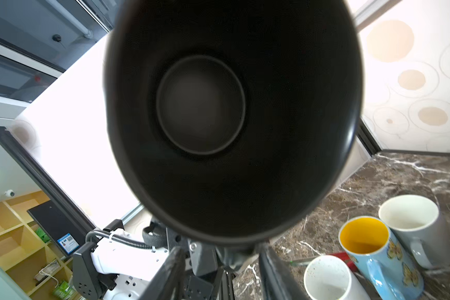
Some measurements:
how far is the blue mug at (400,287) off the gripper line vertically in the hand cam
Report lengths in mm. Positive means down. 233
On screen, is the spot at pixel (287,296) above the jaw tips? no
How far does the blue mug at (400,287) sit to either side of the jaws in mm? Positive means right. 301
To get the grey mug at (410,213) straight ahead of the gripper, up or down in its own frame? down
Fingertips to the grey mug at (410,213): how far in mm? 438
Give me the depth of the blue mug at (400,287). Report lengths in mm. 292
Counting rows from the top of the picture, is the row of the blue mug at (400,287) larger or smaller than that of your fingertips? larger
